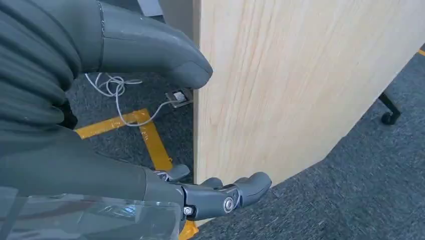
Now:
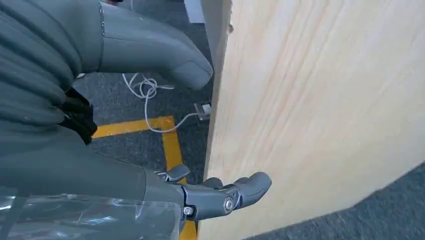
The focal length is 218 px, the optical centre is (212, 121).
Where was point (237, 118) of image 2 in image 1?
[217, 67]
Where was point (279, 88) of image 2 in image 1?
[248, 33]
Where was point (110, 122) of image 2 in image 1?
[82, 125]
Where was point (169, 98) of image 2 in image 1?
[139, 92]
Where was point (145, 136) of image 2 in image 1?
[122, 132]
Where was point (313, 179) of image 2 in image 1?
[288, 129]
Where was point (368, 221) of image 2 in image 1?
[339, 167]
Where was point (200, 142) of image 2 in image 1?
[178, 128]
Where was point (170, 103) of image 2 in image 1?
[141, 97]
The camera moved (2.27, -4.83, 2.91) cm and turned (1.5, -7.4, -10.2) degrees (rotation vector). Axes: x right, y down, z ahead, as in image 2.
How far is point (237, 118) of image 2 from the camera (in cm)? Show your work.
Same point in image 1: (217, 67)
Lens distortion: small
Corrected for the turn = (217, 67) rotated by (-1.5, 7.4, 10.2) degrees = (254, 77)
Parallax in y = 77 - 118 = -41 px
Pixels from centre = 77 - 121 = -44 px
Depth = (focal length · move down - pixels from centre · move ahead) / parallax = (218 · (-4.83) - (-44) · 2.91) / (-41) = (-1052.94 - (-128.04)) / (-41) = -924.9 / (-41) = 22.6 cm
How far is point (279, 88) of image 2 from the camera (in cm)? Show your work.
Same point in image 1: (248, 33)
Lens distortion: small
Corrected for the turn = (248, 33) rotated by (-1.5, 7.4, 10.2) degrees = (292, 47)
Parallax in y = 47 - 88 = -41 px
Pixels from centre = 47 - 121 = -74 px
Depth = (focal length · move down - pixels from centre · move ahead) / parallax = (218 · (-4.83) - (-74) · 2.91) / (-41) = (-1052.94 - (-215.34)) / (-41) = -837.6 / (-41) = 20.4 cm
